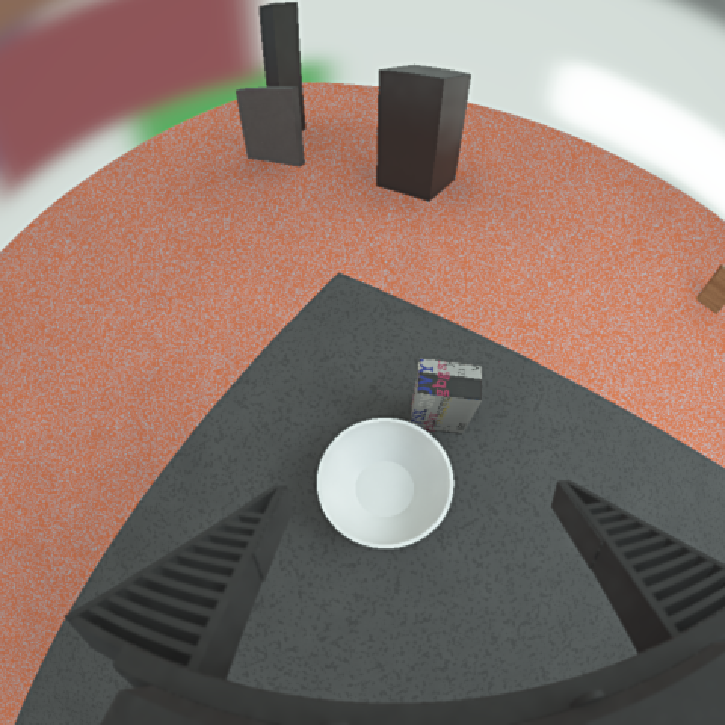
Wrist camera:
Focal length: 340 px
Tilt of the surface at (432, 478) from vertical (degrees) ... 46
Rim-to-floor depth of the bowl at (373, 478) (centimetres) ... 2.5
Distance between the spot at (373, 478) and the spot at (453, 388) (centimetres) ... 9.0
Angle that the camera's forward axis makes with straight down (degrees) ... 34
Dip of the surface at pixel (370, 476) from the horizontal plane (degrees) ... 1
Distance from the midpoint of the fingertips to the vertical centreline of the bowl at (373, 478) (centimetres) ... 3.9
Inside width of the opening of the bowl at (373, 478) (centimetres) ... 8.7
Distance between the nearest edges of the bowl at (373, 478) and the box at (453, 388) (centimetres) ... 0.7
